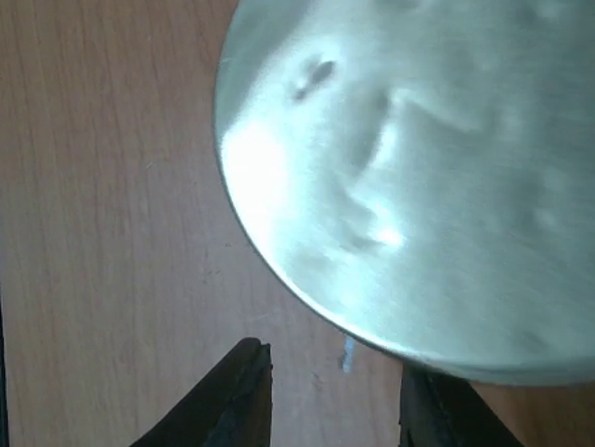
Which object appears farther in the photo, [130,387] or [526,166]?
[130,387]

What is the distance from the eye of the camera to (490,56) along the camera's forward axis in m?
0.06

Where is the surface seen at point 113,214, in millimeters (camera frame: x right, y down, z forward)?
(-59, -3, 171)

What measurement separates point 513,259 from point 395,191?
16mm

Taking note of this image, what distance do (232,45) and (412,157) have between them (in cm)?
3.4

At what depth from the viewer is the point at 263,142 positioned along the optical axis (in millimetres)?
72

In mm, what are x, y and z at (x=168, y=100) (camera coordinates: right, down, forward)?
(-42, -40, 169)

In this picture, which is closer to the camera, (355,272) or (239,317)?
(355,272)

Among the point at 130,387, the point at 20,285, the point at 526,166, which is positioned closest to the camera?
the point at 526,166

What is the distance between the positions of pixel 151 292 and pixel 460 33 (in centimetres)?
12.5

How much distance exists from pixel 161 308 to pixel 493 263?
11.8 centimetres

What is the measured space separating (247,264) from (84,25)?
4.45 inches

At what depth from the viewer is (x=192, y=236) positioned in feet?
0.52

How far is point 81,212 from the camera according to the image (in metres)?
0.18

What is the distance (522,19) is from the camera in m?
0.06

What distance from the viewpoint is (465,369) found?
0.201 feet

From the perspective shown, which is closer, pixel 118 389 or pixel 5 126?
pixel 118 389

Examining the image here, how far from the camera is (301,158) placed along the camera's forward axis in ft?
0.23

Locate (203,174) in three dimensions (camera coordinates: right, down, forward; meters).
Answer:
(-0.028, -0.015, 0.160)

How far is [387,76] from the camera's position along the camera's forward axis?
0.215 feet

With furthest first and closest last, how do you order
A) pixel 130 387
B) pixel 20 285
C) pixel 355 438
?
pixel 20 285 → pixel 130 387 → pixel 355 438

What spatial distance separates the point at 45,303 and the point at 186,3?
0.11 m

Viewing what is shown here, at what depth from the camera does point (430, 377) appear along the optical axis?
3.06 inches
